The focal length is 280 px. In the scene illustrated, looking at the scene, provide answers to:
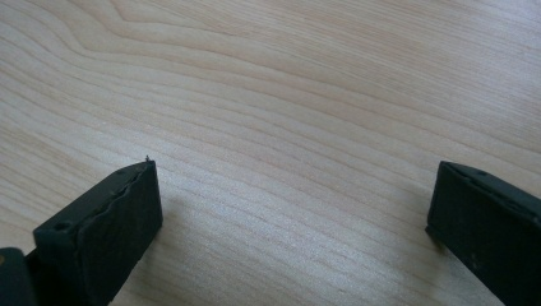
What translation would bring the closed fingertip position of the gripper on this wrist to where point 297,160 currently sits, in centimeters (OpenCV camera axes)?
(0.2, -0.4, -0.6)

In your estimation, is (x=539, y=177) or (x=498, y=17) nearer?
(x=539, y=177)

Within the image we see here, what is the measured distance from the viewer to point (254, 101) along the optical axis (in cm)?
11.9

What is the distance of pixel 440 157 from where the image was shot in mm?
106

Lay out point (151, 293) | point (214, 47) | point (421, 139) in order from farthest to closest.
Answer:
point (214, 47)
point (421, 139)
point (151, 293)

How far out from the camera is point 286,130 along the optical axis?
0.11m

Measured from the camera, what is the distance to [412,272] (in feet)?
0.29

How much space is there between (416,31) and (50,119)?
17.4 centimetres

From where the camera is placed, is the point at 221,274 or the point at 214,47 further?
the point at 214,47

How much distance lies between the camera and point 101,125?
0.376 feet

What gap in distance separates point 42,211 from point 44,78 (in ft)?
0.21

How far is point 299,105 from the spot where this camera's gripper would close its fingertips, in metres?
0.03

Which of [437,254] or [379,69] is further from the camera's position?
[379,69]

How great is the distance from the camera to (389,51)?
13.1 cm

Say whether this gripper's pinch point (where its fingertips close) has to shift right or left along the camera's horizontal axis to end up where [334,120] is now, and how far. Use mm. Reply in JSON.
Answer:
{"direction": "right", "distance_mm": 18}

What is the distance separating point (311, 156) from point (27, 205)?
0.11 meters

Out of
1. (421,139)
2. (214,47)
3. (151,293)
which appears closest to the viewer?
(151,293)

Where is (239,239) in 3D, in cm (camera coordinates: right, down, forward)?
(-1.0, 2.9, 9.4)

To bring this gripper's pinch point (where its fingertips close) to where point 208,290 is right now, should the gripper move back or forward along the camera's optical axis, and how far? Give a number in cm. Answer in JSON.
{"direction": "back", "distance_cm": 2.5}

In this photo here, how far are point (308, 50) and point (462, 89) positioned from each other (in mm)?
71

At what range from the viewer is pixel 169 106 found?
4.66 inches

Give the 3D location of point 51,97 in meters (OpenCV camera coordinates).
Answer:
(-0.096, -0.024, 0.121)

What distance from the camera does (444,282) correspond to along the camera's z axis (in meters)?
0.09

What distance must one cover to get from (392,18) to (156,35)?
0.396ft

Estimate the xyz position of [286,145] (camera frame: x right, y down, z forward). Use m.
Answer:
(0.006, -0.003, 0.109)

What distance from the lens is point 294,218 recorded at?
0.10 m

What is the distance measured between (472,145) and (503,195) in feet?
0.18
